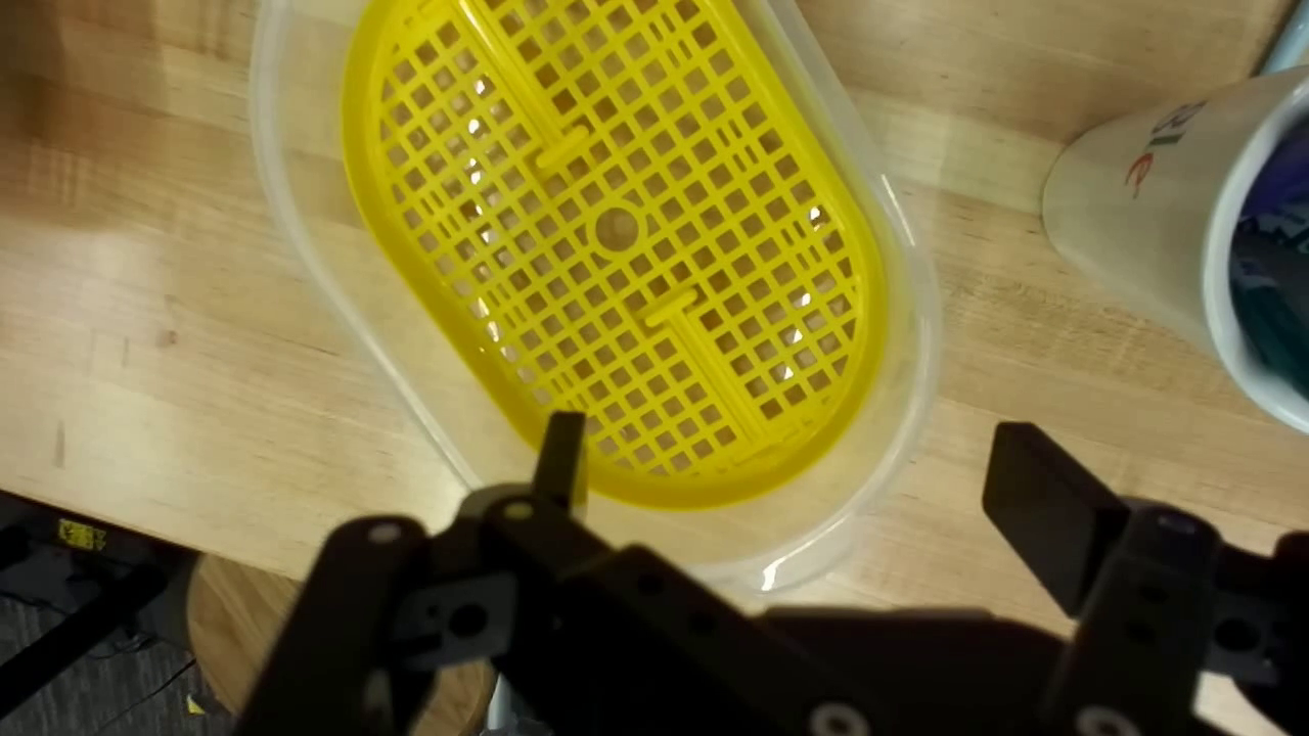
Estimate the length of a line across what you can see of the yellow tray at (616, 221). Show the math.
True size ≈ 16.3 cm
Edge pixels: (441, 327), (794, 107)
Size in pixels = √((794 − 441)² + (327 − 107)²) = 416 px
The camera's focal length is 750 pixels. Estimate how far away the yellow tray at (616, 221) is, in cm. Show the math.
Distance = focal length × true size / size in pixels = 750 × 16.3 / 416 = 29.4 cm
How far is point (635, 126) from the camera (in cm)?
27.8
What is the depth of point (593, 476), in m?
0.321
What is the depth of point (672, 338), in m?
0.298
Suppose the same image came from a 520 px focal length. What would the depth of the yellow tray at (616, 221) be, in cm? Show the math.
Distance = focal length × true size / size in pixels = 520 × 16.3 / 416 = 20.4 cm
